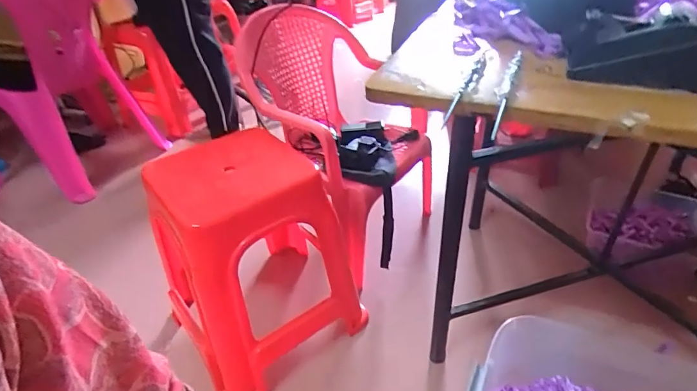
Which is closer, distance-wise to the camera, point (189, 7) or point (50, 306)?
point (50, 306)

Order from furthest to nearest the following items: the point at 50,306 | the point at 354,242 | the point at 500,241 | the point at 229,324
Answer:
the point at 500,241 → the point at 354,242 → the point at 229,324 → the point at 50,306

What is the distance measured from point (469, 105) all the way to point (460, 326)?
783 mm

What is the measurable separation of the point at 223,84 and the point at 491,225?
1173 mm

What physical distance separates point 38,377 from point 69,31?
1.598 meters

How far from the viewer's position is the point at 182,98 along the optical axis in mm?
1813

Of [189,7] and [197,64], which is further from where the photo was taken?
[197,64]

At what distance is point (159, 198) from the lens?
0.801m

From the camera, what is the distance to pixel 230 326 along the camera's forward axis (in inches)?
33.34

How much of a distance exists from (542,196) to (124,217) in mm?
1785

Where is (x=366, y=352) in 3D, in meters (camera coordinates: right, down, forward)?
(0.048, 0.400, 1.044)

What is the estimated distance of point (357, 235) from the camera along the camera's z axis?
3.567ft

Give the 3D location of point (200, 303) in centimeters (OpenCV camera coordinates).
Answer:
(-29.3, 21.5, 83.9)

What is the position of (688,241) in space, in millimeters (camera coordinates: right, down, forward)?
(851, 115, 981)

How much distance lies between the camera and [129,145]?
1904mm

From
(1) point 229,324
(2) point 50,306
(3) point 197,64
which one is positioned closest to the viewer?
(2) point 50,306

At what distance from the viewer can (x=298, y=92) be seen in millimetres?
1229

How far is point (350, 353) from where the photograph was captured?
1.043m

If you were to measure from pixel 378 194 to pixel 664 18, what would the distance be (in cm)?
69.8

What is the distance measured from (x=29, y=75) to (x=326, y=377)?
1.347 metres

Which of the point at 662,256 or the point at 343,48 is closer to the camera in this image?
the point at 662,256

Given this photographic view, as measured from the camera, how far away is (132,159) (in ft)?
6.177

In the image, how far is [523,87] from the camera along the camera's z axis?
0.465m
